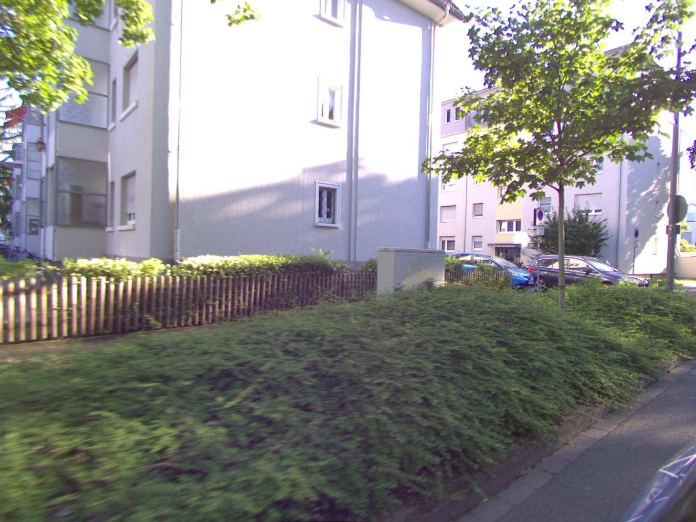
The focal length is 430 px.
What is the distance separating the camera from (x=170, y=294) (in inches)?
265

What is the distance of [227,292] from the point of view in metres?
7.55

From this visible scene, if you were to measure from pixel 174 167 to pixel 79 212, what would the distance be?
5190 mm

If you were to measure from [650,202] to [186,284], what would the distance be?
34920mm

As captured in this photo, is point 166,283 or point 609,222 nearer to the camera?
point 166,283

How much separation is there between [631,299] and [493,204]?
29.2 meters

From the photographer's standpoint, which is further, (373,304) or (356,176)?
(356,176)

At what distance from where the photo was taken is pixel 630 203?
95.8ft

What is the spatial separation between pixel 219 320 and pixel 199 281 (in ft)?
2.48

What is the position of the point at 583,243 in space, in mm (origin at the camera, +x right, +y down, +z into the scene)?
(14843, -1086, 28029)

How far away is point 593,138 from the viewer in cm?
694

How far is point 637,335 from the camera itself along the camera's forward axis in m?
6.90

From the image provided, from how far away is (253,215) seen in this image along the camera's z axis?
11648mm

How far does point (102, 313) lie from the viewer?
21.4 ft

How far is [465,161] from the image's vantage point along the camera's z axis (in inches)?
327

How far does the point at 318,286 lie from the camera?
882cm

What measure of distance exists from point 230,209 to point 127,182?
3.62 metres

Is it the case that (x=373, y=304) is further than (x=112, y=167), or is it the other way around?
(x=112, y=167)

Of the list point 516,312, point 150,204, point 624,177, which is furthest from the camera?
point 624,177

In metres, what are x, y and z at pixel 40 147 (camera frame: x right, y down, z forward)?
(-11.36, -4.05, 15.33)

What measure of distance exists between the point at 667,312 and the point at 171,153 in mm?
10799

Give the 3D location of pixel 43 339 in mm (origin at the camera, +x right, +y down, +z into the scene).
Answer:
(-4175, 1033, 5723)

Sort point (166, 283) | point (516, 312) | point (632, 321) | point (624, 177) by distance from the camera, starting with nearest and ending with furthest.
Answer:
point (516, 312) < point (166, 283) < point (632, 321) < point (624, 177)
